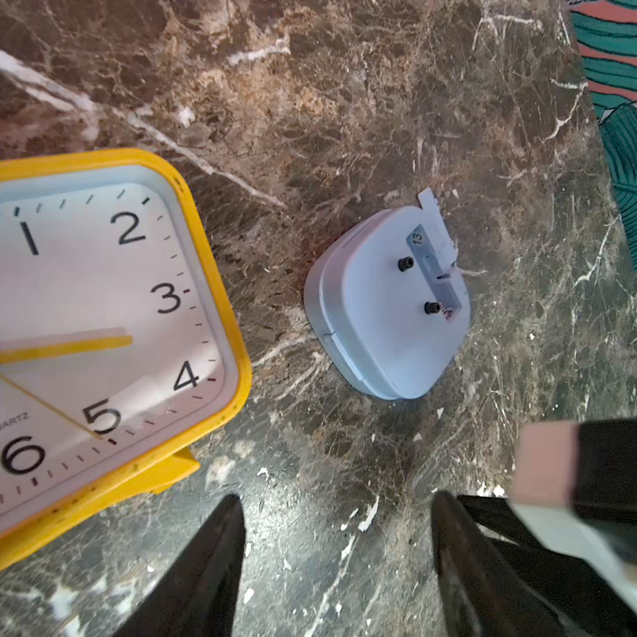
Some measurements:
depth from camera, the alarm @ (388,303) vs the yellow clock @ (16,353): farther
For the yellow clock @ (16,353) to get to the alarm @ (388,303), it must be dragged across the image to the right.
